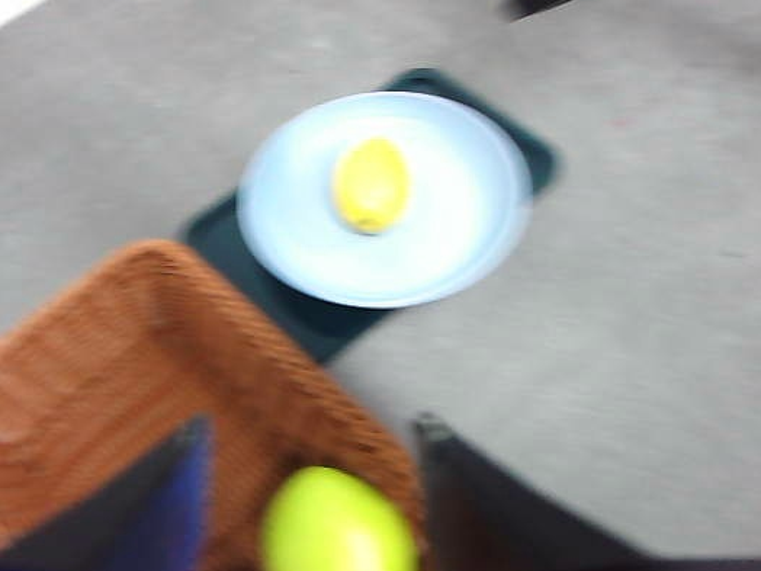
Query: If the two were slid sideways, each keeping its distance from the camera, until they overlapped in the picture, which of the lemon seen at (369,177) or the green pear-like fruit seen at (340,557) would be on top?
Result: The green pear-like fruit
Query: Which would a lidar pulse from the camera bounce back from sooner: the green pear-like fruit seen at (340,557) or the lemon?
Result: The green pear-like fruit
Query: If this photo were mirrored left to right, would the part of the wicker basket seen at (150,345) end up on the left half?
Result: No
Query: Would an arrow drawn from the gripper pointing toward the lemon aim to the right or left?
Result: Right
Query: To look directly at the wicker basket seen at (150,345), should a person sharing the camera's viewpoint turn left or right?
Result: Left
